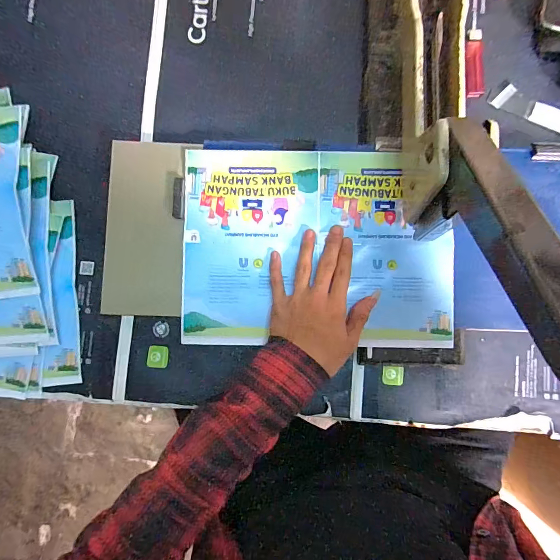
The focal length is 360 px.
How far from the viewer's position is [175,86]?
470mm

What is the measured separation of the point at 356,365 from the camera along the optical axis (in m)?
0.42

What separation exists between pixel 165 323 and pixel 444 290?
0.33m

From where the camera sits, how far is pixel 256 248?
1.352 ft

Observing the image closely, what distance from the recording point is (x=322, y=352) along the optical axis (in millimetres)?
366

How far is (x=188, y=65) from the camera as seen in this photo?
1.550ft

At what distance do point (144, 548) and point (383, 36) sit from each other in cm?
57.1

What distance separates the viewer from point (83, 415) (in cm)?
120.2

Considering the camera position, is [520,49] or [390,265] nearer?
[390,265]

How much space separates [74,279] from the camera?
441 millimetres

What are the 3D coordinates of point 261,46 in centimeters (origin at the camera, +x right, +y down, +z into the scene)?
(-2.3, -30.0, 47.0)

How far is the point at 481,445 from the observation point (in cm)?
46.6

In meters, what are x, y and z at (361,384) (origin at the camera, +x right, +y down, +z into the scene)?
(0.097, 0.124, 0.418)

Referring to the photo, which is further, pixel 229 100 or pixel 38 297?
pixel 229 100

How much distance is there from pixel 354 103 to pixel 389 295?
23.9cm

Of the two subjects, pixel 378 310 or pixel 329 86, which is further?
pixel 329 86

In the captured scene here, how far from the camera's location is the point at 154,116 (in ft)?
1.52

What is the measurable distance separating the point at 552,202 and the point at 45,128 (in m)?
0.62

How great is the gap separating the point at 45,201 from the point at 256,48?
0.32m

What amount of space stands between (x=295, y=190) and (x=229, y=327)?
174mm

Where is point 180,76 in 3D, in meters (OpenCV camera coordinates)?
(-0.127, -0.261, 0.472)
